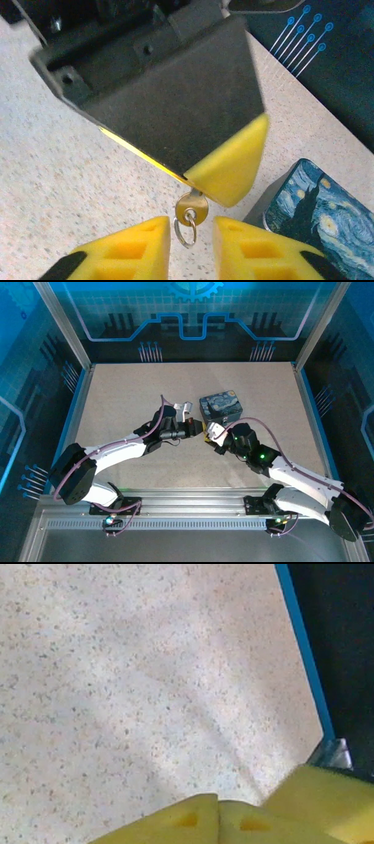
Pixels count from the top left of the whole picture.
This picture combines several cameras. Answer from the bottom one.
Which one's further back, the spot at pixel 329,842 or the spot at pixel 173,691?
That would be the spot at pixel 173,691.
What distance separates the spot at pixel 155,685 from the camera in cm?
The spot at pixel 155,685 sits about 36.7 cm away.
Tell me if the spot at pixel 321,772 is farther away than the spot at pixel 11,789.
no
